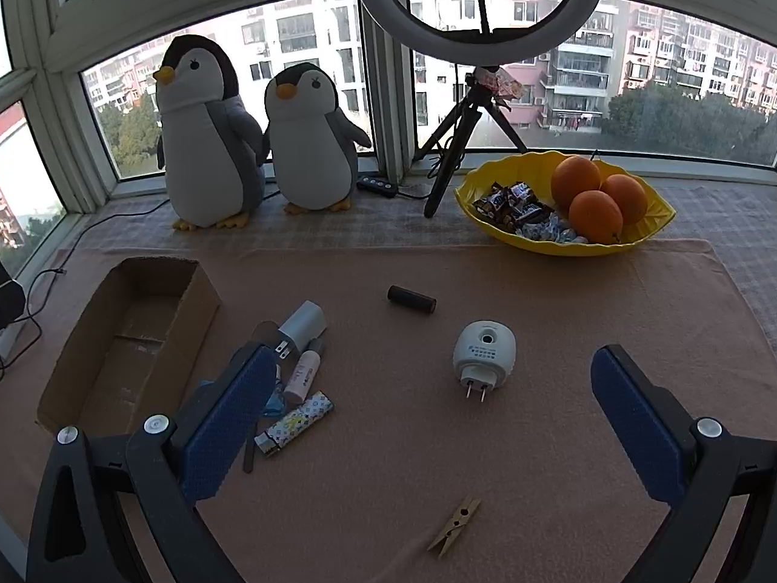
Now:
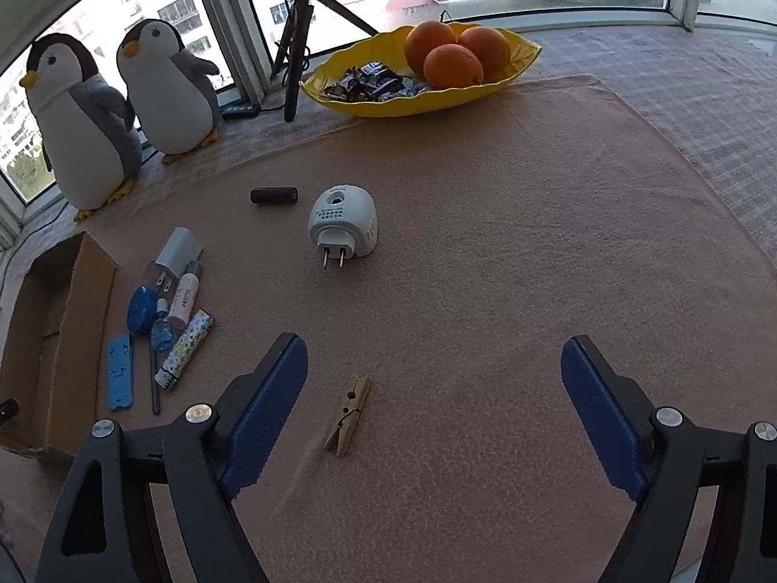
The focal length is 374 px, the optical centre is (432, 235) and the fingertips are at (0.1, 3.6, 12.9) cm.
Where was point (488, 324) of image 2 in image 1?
[587, 472]
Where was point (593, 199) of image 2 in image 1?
[688, 375]
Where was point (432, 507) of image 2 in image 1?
out of view
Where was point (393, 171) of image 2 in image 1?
[527, 309]
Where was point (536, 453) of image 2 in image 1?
[595, 579]
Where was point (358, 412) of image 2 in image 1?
[464, 526]
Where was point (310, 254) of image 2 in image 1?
[442, 374]
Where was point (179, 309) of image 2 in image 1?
[298, 386]
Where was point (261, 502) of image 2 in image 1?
[345, 579]
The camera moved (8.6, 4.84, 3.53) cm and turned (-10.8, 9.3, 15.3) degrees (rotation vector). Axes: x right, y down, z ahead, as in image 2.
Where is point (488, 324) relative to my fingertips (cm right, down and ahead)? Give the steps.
Same point in image 1: (587, 472)
Lens distortion: too large to triangulate
Depth ≈ 26.2 cm
Right of the camera ≈ 4.1 cm
Down from the camera ≈ 6.4 cm
From the fingertips = (right, down, depth) − fingertips = (4.1, 6.4, 26.2) − (0.1, 3.6, 12.9) = (4.0, 2.8, 13.3) cm
If I closed now, would that point be between the fingertips? no
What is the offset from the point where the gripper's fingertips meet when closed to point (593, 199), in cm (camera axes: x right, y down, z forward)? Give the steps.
Same point in image 1: (688, 375)
Lens distortion: too large to triangulate
Depth ≈ 32.3 cm
Right of the camera ≈ 14.9 cm
Down from the camera ≈ -3.3 cm
From the fingertips = (right, down, depth) − fingertips = (14.9, -3.3, 32.3) − (0.1, 3.6, 12.9) = (14.8, -6.9, 19.4) cm
If I closed now, would that point be between the fingertips? no
